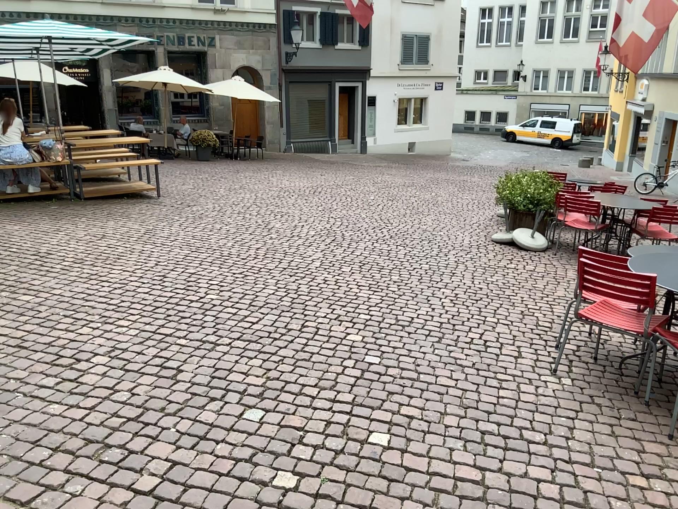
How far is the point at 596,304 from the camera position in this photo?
10.6ft

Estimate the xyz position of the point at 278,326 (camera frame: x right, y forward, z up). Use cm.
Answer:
(-37, 381, -48)

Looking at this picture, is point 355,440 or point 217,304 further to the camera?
point 217,304

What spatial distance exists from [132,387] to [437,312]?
7.47 ft

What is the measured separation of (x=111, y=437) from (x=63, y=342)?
3.68 feet

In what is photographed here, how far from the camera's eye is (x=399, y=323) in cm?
399

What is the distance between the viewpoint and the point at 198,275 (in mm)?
4746

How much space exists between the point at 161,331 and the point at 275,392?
1.05m

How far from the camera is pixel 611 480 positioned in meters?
2.38

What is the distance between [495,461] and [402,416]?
19.4 inches

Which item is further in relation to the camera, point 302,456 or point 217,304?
point 217,304

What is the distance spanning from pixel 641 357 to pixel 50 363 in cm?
360

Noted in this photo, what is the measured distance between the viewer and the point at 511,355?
357 centimetres

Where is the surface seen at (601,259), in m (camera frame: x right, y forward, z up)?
(1.57, 3.31, -0.03)

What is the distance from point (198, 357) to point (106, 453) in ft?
3.15

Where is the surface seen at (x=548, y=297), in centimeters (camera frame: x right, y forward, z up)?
(185, 484, -36)

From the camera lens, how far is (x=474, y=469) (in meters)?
2.41

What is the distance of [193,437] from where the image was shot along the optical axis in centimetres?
249

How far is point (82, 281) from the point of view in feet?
14.5

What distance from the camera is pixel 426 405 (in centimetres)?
290
